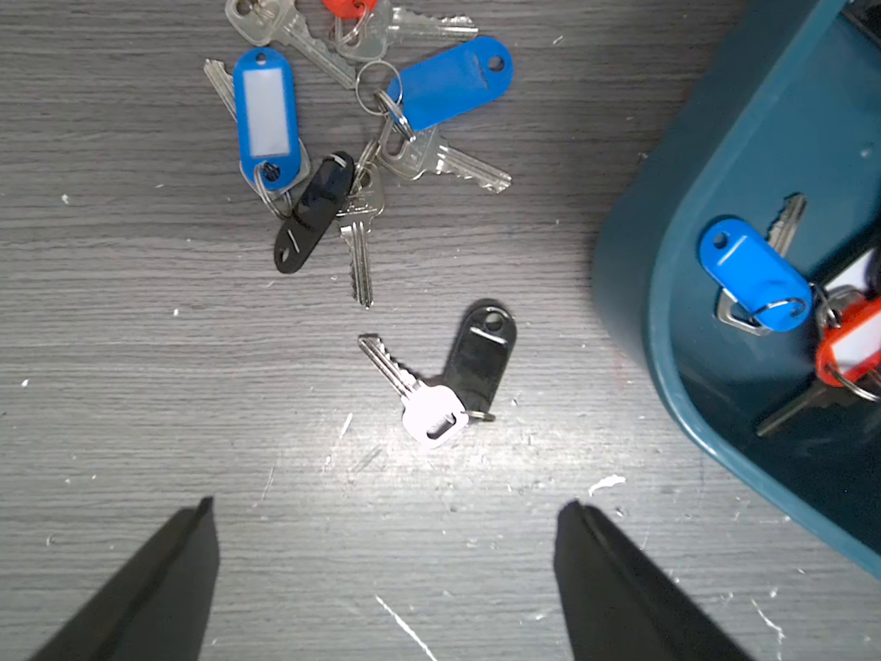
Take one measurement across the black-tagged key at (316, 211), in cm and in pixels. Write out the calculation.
Real size ≈ 4.8 cm
Opposite edges: (279, 270), (351, 157)
Size in the image = √((351 - 279)² + (270 - 157)²) = 134 px
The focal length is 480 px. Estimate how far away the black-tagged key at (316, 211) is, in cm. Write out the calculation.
Distance from the camera = focal length × real size / size in the image = 480 × 4.8 / 134 = 17.2 cm
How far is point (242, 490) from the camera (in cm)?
20.0
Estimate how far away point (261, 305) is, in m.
0.190
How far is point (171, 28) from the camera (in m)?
0.177
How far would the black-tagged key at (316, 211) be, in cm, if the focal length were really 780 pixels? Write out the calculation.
Distance from the camera = focal length × real size / size in the image = 780 × 4.8 / 134 = 27.9 cm
